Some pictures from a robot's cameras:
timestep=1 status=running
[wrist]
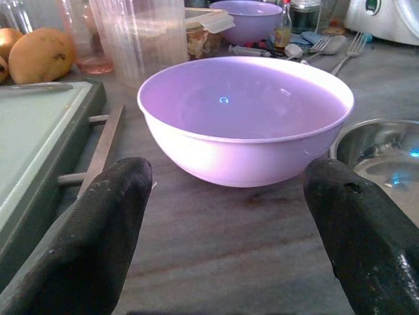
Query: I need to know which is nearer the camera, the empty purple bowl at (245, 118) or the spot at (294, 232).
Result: spot at (294, 232)
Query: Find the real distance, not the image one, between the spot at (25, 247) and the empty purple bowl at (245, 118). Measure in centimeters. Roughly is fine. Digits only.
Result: 18
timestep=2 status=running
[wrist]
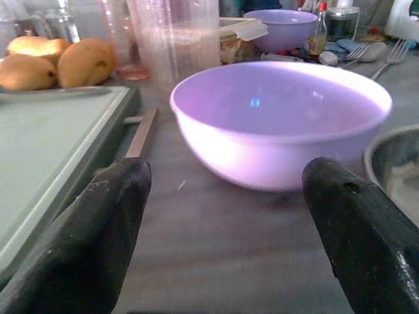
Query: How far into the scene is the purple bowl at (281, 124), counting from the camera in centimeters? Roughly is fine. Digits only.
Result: 22
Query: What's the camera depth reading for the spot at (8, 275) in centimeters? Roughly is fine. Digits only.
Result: 12
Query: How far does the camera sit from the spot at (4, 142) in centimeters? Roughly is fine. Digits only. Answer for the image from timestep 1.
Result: 21
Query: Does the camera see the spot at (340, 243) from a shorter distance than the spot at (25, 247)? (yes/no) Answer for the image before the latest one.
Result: yes
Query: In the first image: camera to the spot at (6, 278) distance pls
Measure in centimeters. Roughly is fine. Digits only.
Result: 13
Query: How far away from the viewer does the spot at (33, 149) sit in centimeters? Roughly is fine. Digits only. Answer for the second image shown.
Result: 22
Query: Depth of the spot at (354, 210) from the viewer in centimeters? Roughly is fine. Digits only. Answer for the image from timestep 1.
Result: 7
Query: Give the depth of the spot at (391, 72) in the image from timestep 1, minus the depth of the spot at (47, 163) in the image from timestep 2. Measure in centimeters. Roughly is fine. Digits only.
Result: 18
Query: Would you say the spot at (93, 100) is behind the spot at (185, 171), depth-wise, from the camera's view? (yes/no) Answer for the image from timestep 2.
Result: yes
